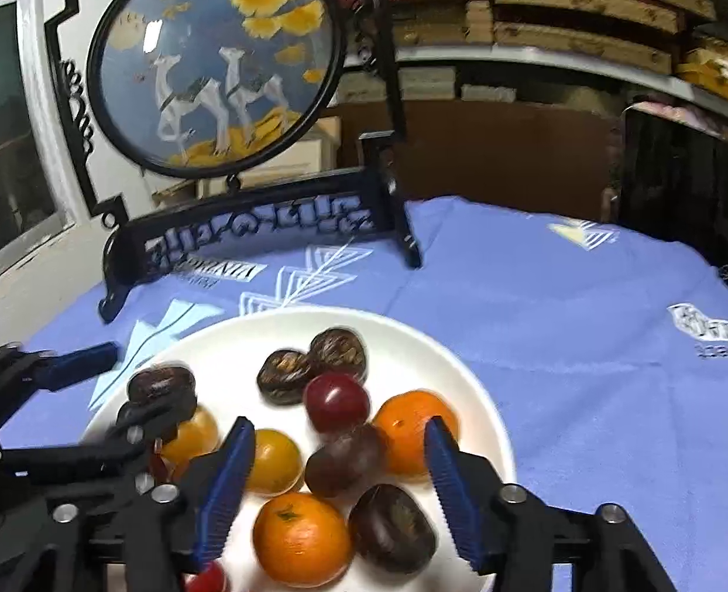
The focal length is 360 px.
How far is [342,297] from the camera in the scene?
0.34m

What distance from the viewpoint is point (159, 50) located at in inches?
11.08

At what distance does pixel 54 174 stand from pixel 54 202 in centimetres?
10.5

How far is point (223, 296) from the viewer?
36.4 centimetres

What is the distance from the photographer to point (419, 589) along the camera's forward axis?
4.58 inches

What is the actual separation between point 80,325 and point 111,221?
5.57 inches

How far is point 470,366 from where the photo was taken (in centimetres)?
24.6

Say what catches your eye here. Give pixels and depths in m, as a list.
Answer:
- white plate (397, 336): 0.229 m
- blue patterned tablecloth (601, 355): 0.230 m
- round painted panel (216, 55): 0.301 m

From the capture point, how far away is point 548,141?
0.83 meters

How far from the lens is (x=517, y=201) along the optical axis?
0.95 meters

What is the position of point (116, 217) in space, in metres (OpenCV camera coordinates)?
(-0.305, -0.107, 0.367)

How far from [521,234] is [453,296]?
171 millimetres

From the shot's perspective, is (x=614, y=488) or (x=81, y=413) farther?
(x=81, y=413)

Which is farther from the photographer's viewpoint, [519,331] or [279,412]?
[519,331]

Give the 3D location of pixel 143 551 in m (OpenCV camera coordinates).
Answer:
(-0.043, 0.049, 0.047)

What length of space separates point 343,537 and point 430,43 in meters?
1.11

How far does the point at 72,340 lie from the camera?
1.075ft

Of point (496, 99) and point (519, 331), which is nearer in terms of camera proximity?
point (519, 331)
